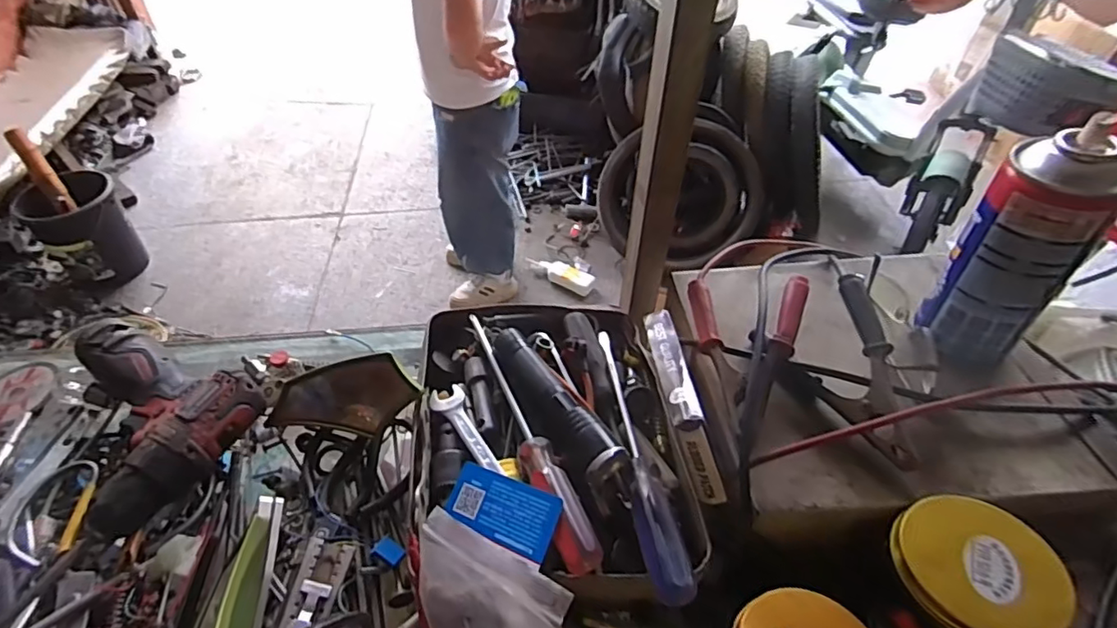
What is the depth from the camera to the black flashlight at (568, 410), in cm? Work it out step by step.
Edges: (492, 339), (628, 499)
Real span parallel to the image plane ≈ 16.0 cm
Span in pixels = √((628 - 492)² + (499 - 339)²) = 210 px
Focal length ≈ 570 px
Distance from the camera = focal length · real span / span in pixels = 570 · 16.0 / 210 = 43.4 cm
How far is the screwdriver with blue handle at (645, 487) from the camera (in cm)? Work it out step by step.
Edges: (597, 336), (687, 605)
Real span parallel to the image plane ≈ 21.0 cm
Span in pixels = √((687 - 597)² + (605 - 336)²) = 284 px
Distance from the camera = focal length · real span / span in pixels = 570 · 21.0 / 284 = 42.1 cm
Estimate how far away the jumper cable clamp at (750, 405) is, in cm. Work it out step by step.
Edges: (801, 276), (746, 526)
Real span parallel to the image plane ≈ 19.0 cm
Span in pixels = √((801 - 746)² + (526 - 276)²) = 256 px
Distance from the camera = focal length · real span / span in pixels = 570 · 19.0 / 256 = 42.3 cm
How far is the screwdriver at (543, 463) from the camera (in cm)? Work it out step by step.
Edges: (474, 315), (587, 575)
Real span parallel to the image plane ≈ 21.2 cm
Span in pixels = √((587 - 474)² + (575 - 315)²) = 283 px
Distance from the camera = focal length · real span / span in pixels = 570 · 21.2 / 283 = 42.7 cm
